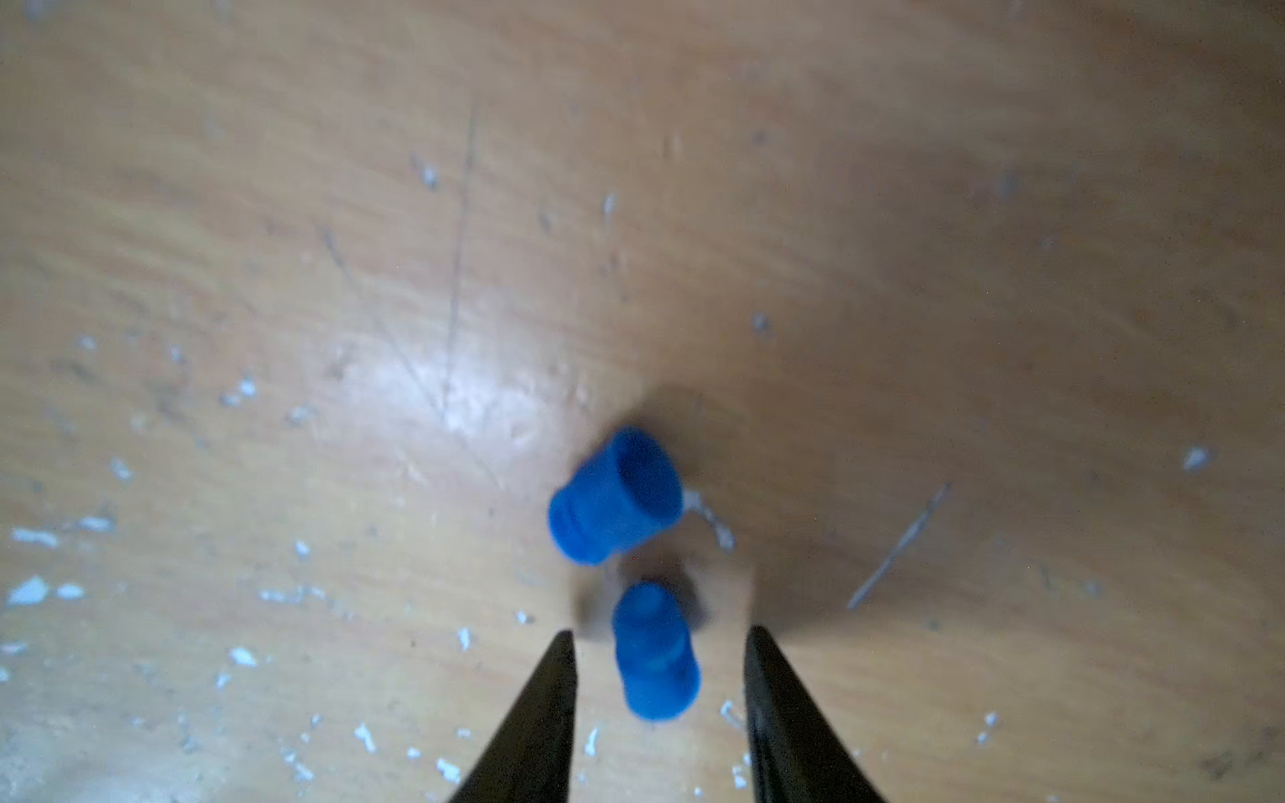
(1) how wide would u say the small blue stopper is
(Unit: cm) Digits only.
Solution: 1.4
